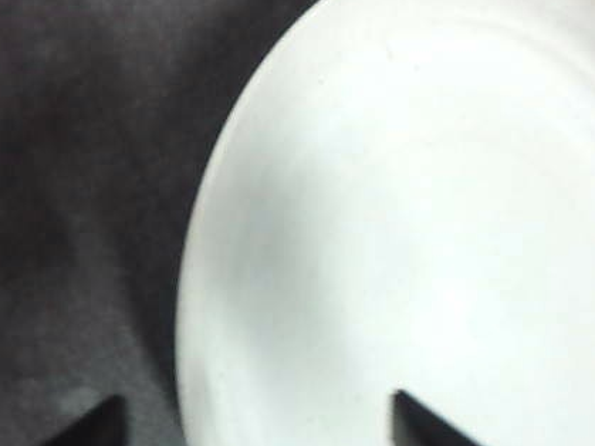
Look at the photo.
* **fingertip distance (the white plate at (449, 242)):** 10.0 centimeters
